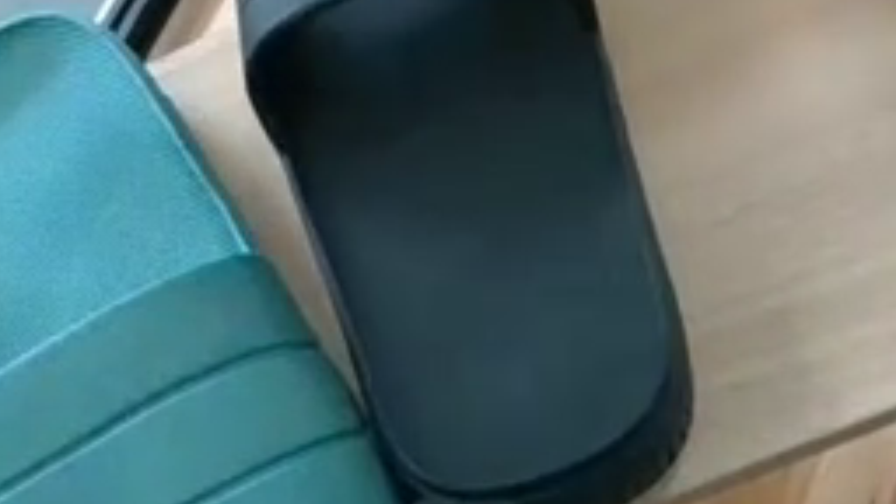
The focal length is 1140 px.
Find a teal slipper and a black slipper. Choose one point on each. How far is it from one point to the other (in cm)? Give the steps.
Teal slipper: at (148, 491), depth ≈ 24.8 cm
Black slipper: at (428, 78), depth ≈ 27.5 cm
Difference across the image ≈ 11.5 cm
Depth difference = 27.5 - 24.8 = 2.7 cm
Distance = √(difference across the image² + depth difference²) = √(11.5² + 2.7²) = 11.8 cm
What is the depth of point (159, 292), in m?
0.257
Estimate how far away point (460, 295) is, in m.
0.264
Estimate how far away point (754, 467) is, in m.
0.267
